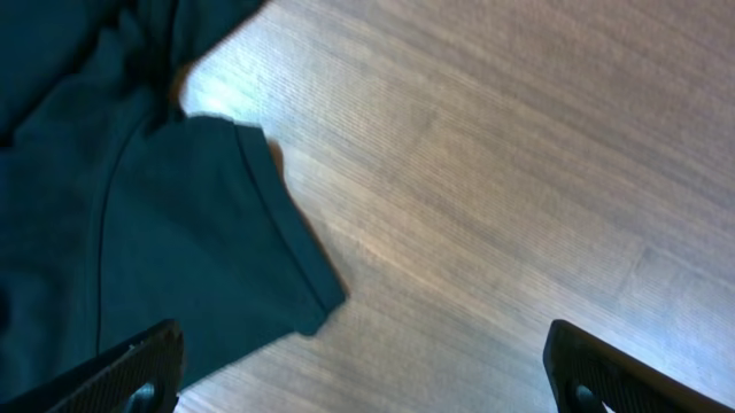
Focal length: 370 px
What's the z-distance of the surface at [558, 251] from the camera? That's 24.0 centimeters.
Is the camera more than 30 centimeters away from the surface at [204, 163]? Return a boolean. False
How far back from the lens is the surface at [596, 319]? It's 24.1 centimeters away.
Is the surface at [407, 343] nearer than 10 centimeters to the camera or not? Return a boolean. False
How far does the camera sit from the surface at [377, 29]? Maybe 23.5 centimeters.
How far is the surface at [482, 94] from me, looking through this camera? Somewhere near 23.9 centimeters.
